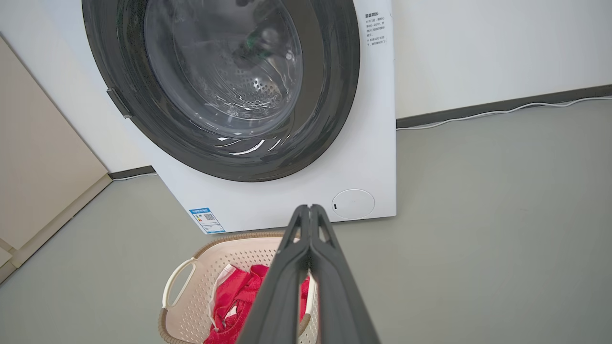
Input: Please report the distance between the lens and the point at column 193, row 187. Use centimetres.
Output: 66.6 centimeters.
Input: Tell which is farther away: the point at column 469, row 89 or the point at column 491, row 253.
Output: The point at column 469, row 89.
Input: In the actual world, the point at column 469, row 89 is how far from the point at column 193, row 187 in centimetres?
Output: 105.6 centimeters.
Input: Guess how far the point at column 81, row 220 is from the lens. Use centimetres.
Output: 125.2 centimeters.
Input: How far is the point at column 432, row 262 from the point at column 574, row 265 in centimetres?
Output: 24.5 centimeters.
